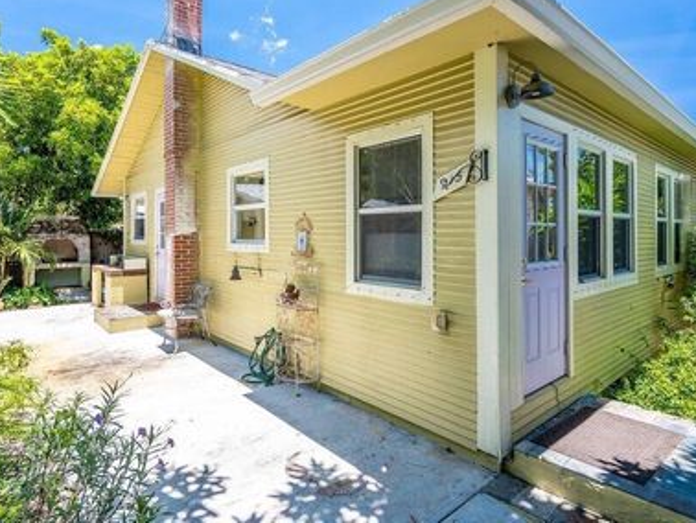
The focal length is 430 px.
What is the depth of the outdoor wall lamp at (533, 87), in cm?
315.4
